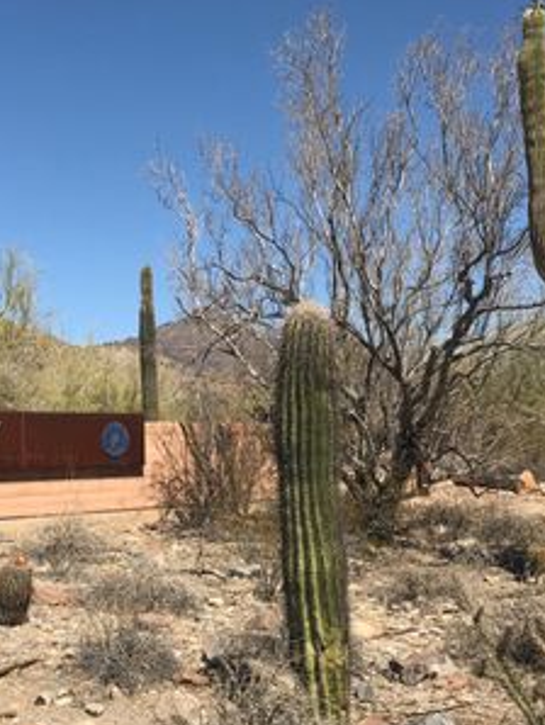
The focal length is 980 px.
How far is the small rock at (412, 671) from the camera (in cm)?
677.3
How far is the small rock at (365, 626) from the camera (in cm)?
808.6
